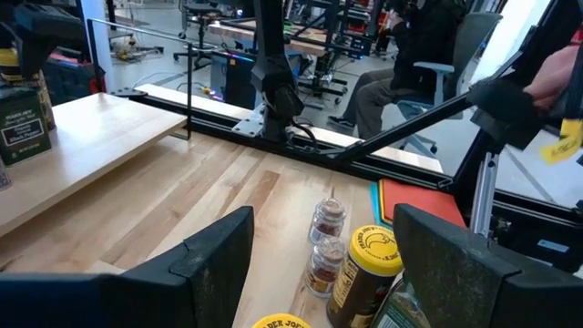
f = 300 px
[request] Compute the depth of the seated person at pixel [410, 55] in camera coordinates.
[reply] Approximately 1.948 m
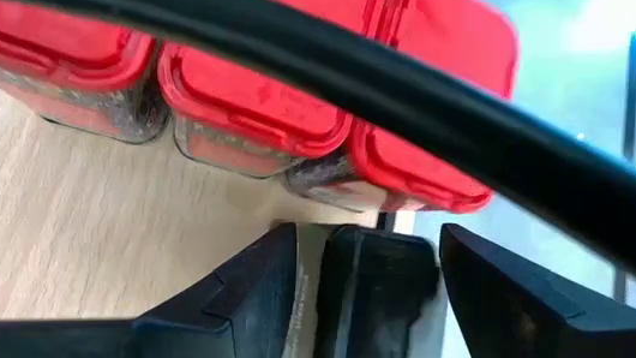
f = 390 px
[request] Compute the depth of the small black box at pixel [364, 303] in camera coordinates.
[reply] Approximately 0.093 m
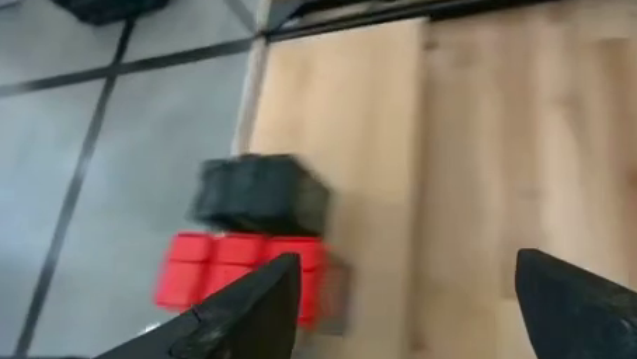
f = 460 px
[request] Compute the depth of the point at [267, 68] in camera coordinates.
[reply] Approximately 0.558 m
